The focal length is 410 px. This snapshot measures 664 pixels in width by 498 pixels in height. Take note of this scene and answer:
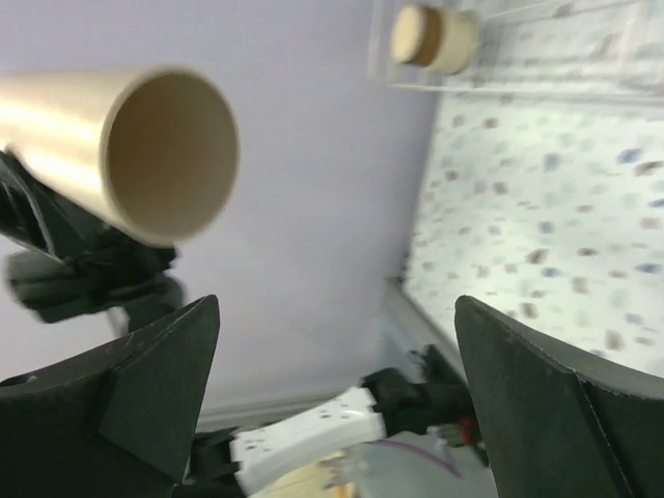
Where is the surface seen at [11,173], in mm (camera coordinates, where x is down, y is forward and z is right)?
(-45, 222, -181)

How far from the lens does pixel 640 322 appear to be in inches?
14.38

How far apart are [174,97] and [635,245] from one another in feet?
1.297

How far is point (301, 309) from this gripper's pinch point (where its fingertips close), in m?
0.679

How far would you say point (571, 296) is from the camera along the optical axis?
1.425ft

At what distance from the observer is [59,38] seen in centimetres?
52.3

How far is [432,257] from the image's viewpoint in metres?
0.695

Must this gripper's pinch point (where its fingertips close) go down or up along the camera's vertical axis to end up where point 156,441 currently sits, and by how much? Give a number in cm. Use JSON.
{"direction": "down", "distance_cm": 2.7}

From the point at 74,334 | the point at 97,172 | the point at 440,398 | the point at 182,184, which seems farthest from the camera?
the point at 74,334

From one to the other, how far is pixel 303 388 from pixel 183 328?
84.2cm

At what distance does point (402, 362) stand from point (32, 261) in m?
0.628

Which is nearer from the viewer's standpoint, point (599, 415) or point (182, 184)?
point (599, 415)

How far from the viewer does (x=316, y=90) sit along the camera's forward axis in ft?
2.122

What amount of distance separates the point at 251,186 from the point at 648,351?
568mm

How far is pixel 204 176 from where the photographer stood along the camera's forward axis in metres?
0.227

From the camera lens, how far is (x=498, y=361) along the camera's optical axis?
4.26 inches

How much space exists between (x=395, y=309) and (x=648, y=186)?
0.510m

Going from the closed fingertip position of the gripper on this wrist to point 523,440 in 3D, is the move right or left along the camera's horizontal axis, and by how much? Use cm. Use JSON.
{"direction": "right", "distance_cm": 4.4}

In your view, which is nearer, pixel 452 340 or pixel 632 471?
pixel 632 471

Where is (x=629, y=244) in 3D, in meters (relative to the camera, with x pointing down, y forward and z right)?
(-0.010, 0.374, 0.268)

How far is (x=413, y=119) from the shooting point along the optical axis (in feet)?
2.345

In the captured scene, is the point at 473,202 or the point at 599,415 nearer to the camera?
the point at 599,415

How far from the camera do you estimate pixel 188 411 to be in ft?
0.388

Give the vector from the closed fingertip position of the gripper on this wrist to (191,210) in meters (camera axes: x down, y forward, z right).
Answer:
(-0.042, 0.067, -0.078)

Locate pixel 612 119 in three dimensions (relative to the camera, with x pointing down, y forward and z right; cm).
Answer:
(-12.9, 38.4, 26.0)

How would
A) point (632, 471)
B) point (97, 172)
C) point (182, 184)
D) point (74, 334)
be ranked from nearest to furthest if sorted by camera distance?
point (632, 471) → point (97, 172) → point (182, 184) → point (74, 334)

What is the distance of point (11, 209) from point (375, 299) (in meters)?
0.677
